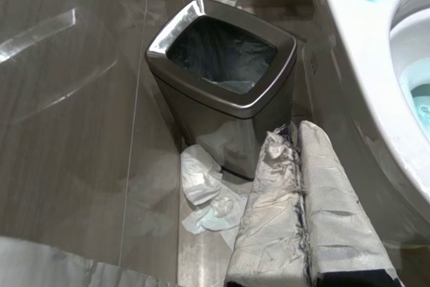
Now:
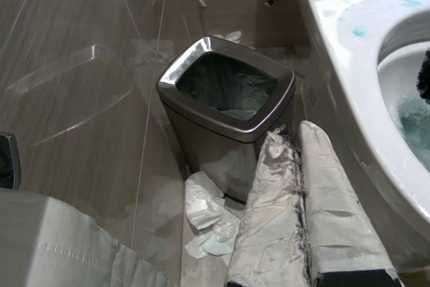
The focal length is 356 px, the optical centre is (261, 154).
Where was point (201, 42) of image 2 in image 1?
[194, 4]
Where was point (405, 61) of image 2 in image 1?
[420, 28]
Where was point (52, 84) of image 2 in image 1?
[17, 63]
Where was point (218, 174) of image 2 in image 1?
[215, 147]
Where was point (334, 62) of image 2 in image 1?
[341, 32]
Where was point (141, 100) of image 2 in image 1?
[128, 72]
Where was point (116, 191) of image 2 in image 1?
[103, 176]
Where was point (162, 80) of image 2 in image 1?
[151, 48]
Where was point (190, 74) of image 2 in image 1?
[182, 41]
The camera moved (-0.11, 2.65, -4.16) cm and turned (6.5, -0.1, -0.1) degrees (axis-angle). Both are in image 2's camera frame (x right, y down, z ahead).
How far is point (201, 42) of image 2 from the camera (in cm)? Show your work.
In image 1: (194, 4)
Lens distortion: small
Corrected for the turn = (194, 4) rotated by (-6.5, 0.1, 0.1) degrees = (198, 50)
Parallax in y = 50 - 42 = 8 px, too small to triangulate
Estimated depth: about 70.3 cm
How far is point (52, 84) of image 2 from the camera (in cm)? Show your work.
In image 1: (17, 63)
Lens distortion: small
Corrected for the turn = (17, 63) rotated by (-6.5, 0.1, 0.1) degrees = (23, 105)
Parallax in x = 23 - 52 = -29 px
Pixels from centre = 23 - 261 = -238 px
Depth = (focal length * move right - pixels from centre * move ahead) / parallax = (356 * (-0.11) - (-238) * (-4.16)) / (-29) = (-39.16 - 990.08) / (-29) = -1029.24 / (-29) = 35.5 cm
